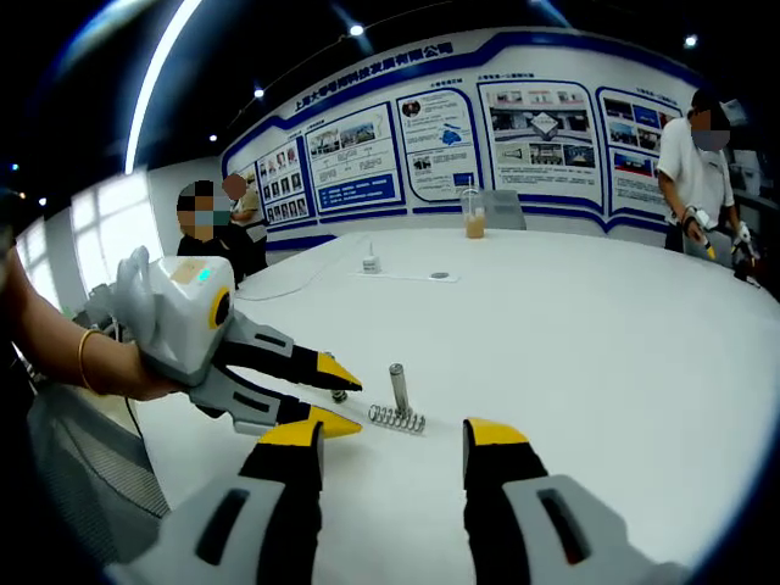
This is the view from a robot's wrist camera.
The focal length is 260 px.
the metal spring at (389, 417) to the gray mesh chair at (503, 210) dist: 1.74 meters.
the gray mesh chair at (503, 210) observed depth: 1.60 meters.
